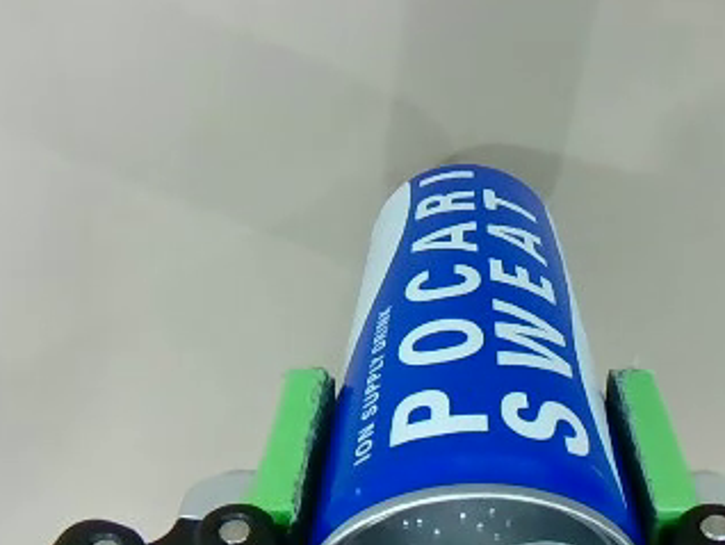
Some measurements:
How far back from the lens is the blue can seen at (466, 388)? around 11.7 centimeters
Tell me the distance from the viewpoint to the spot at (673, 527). around 10.2 centimeters
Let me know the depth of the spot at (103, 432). around 27.4 centimeters
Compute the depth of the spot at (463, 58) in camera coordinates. around 22.8 centimeters
